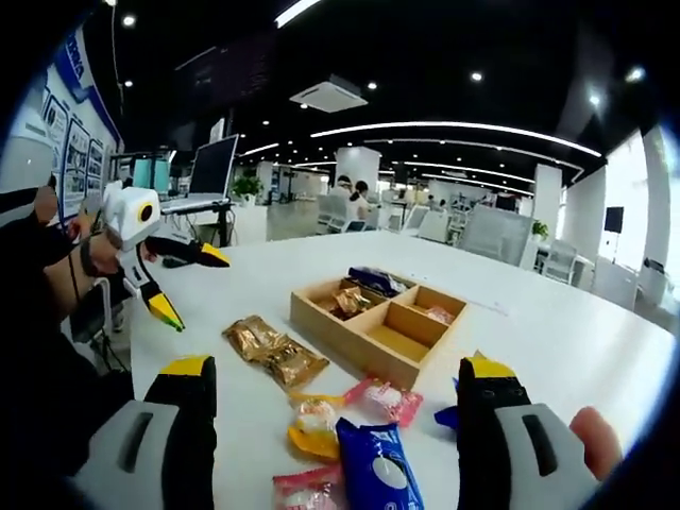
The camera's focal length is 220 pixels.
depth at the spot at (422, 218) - 101 inches.
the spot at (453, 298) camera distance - 13 inches.
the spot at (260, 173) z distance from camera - 202 inches.
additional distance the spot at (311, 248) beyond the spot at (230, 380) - 22 inches.
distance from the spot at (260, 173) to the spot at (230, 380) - 226 inches.
